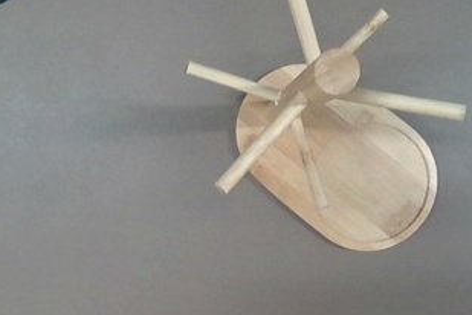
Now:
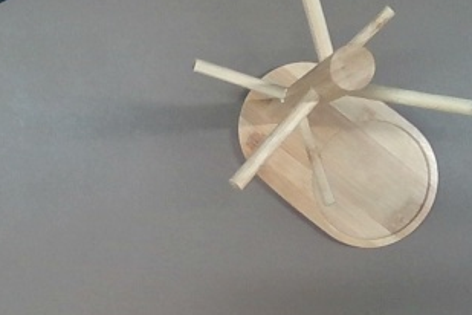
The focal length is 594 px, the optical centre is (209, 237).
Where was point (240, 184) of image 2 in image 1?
[225, 187]
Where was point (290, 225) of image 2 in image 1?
[288, 228]
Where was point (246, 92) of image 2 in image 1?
[243, 94]
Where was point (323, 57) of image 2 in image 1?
[310, 60]
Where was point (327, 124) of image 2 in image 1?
[325, 127]
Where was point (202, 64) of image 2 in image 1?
[195, 67]
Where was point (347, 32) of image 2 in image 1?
[343, 35]
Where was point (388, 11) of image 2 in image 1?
[382, 14]
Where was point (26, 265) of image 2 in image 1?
[24, 265]
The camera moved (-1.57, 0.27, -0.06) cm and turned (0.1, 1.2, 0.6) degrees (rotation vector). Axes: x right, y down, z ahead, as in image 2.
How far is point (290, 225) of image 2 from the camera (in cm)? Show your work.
In image 1: (288, 228)
Lens distortion: small
Corrected for the turn = (288, 228) rotated by (-0.1, -1.2, -0.6) degrees = (275, 228)
Disparity in x = 275 - 290 = -15 px
Pixels from centre = 275 - 209 = 66 px
Depth = (focal length * move right - pixels from centre * move ahead) / disparity = (594 * (-1.57) - 66 * (-0.06)) / (-15) = (-932.58 - (-3.96)) / (-15) = -928.62 / (-15) = 61.9 cm
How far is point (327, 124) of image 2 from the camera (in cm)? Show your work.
In image 1: (325, 127)
Lens distortion: small
Corrected for the turn = (325, 127) rotated by (-0.1, -1.2, -0.6) degrees = (311, 127)
Disparity in x = 311 - 327 = -16 px
Pixels from centre = 311 - 209 = 102 px
Depth = (focal length * move right - pixels from centre * move ahead) / disparity = (594 * (-1.57) - 102 * (-0.06)) / (-16) = (-932.58 - (-6.12)) / (-16) = -926.46 / (-16) = 57.9 cm
